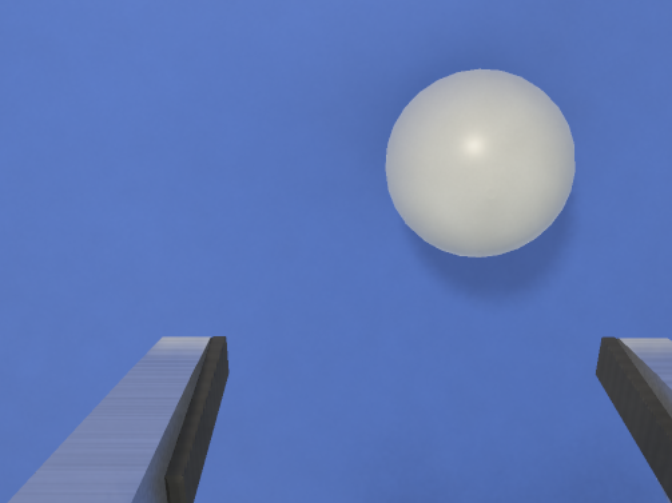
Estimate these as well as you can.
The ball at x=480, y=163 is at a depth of 19 cm.
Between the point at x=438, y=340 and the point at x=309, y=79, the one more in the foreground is the point at x=309, y=79.
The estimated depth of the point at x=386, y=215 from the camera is 25 cm.
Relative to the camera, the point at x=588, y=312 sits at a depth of 27 cm.
